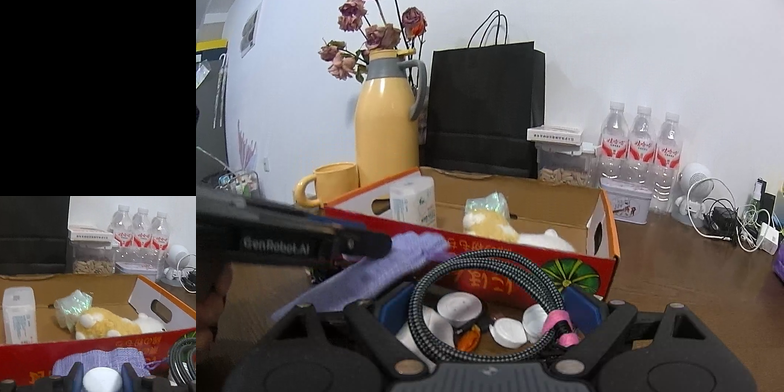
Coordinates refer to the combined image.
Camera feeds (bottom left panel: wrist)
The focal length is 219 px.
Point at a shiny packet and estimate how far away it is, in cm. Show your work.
Position in the image: (73, 306)
Opposite edges: (58, 324), (81, 292)
Span in the image = √((81 - 58)² + (324 - 292)²) = 39 px
Physical span ≈ 6.5 cm
Distance = focal length × physical span / span in the image = 219 × 6.5 / 39 = 36.5 cm
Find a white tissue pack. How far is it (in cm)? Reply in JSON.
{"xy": [19, 315], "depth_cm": 24.5}
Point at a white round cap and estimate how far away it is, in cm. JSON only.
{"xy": [103, 386], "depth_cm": 13.2}
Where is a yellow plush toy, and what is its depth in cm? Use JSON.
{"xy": [102, 323], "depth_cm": 28.6}
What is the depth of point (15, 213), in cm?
43.9
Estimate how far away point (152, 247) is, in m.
0.63
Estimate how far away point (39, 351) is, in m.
0.21
